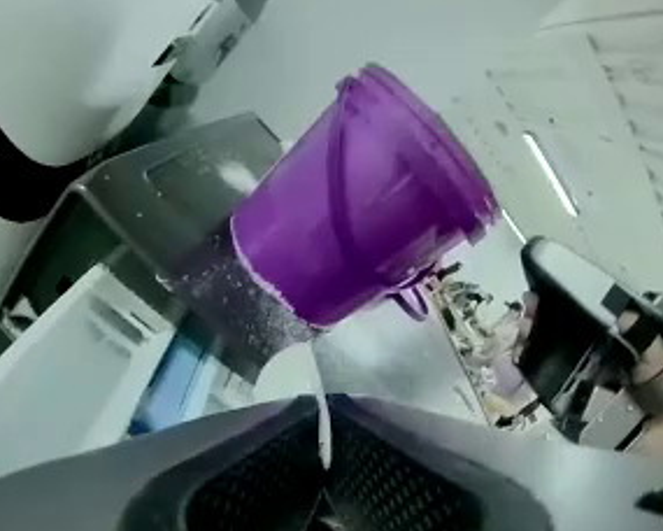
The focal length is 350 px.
The spot at pixel (608, 124) sits 221 cm from the camera.
The distance between the lens and the spot at pixel (606, 299) is 20 cm.
In camera coordinates, the spot at pixel (150, 150) has a depth of 24 cm.
For the spot at pixel (573, 422) versus the spot at pixel (54, 47), closer to the camera is the spot at pixel (573, 422).
The photo places the spot at pixel (596, 166) at a depth of 276 cm.
By my estimate, the spot at pixel (380, 159) is 21 cm from the camera.
The estimated distance from the spot at pixel (606, 299) to the spot at pixel (150, 150) is 33 cm.
The straight-line distance between the spot at pixel (380, 159) and the spot at pixel (573, 422) is 22 cm.
